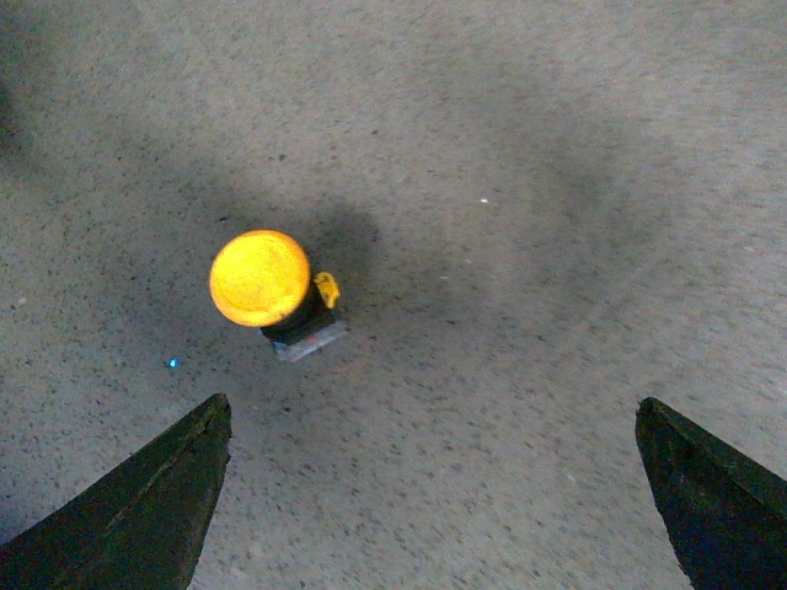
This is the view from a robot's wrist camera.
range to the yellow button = 7.2 in
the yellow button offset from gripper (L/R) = 2.3 in to the left
